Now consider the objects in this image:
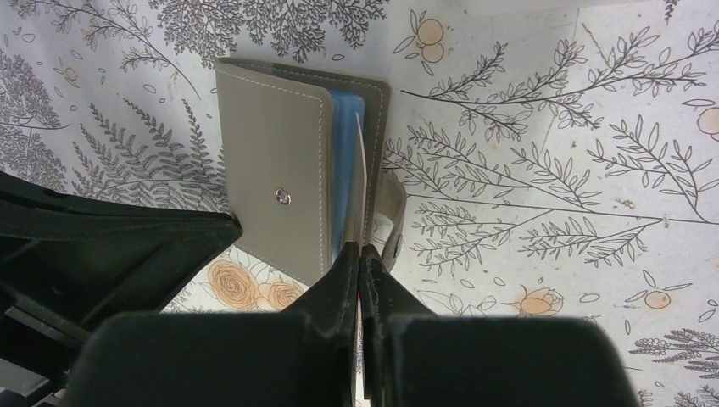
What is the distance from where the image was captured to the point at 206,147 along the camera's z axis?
20.4cm

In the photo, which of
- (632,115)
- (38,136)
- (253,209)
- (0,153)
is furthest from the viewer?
(0,153)

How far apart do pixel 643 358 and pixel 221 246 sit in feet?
0.708

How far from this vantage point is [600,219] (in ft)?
0.499

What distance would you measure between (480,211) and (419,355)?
0.145 meters

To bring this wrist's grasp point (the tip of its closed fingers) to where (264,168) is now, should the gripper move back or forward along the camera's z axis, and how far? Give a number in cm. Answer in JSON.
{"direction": "forward", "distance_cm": 1.9}

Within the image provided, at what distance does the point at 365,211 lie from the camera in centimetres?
17.9

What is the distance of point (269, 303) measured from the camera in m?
0.239

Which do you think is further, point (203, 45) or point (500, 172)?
point (203, 45)

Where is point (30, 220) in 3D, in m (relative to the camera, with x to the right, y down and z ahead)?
(-0.128, 0.005, 0.140)

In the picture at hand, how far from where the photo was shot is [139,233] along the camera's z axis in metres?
0.168

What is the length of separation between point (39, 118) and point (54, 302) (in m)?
0.159

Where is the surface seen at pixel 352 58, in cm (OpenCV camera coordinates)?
(-0.5, -6.5, 15.9)

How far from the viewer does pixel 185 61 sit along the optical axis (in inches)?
7.33

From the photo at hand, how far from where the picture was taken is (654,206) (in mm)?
144

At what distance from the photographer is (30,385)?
14.3 cm

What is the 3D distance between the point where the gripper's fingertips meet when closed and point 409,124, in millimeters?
61

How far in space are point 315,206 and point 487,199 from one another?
77mm

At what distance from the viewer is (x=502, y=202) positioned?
16.3 cm

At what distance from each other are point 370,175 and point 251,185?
59 mm

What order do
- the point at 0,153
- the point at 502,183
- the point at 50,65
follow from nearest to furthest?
the point at 502,183, the point at 50,65, the point at 0,153

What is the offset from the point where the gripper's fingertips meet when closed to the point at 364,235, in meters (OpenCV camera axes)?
(0.001, -0.005, 0.031)

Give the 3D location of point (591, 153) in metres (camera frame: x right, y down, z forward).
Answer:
(0.090, -0.022, 0.143)

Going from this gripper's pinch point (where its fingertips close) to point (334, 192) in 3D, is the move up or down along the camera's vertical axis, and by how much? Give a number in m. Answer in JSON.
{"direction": "up", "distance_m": 0.025}

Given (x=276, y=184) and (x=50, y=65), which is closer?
(x=276, y=184)

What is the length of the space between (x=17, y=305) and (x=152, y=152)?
0.108 m

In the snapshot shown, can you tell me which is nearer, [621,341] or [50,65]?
[621,341]
